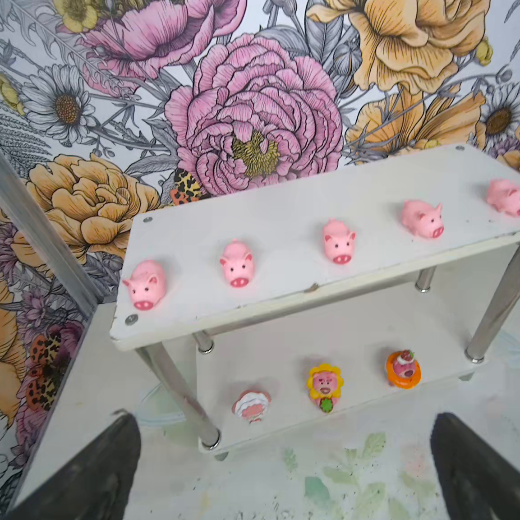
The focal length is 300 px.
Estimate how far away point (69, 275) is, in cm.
73.5
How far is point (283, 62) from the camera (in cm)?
52.9
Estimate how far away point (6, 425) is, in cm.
54.6
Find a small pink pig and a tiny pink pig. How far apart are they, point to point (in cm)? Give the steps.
Small pink pig: at (147, 284), depth ~ 27.9 cm
Tiny pink pig: at (339, 239), depth ~ 29.8 cm
Difference in the image plane ~ 18.4 cm
Depth difference = 29.8 - 27.9 = 1.9 cm
Straight-line distance = sqrt(difference in the image plane**2 + depth difference**2) = sqrt(18.4**2 + 1.9**2) = 18.5 cm
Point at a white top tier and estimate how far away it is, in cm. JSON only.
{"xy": [276, 218], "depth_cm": 37.7}
